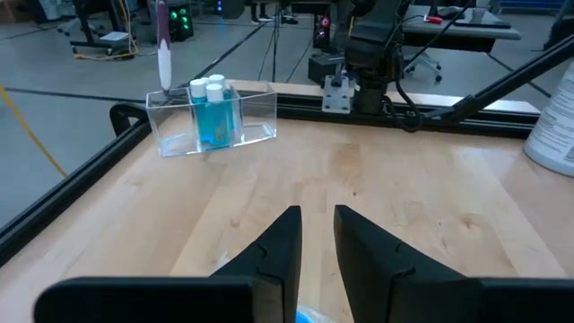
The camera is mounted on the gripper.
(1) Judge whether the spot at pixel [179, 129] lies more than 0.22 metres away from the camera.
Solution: Yep.
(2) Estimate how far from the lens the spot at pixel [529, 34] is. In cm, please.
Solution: 451.2
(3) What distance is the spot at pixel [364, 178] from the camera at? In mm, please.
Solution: 391
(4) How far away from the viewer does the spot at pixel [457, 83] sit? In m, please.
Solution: 3.089
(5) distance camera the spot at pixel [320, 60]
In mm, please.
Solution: 2975
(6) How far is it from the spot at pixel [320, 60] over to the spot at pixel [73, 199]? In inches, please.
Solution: 114.7
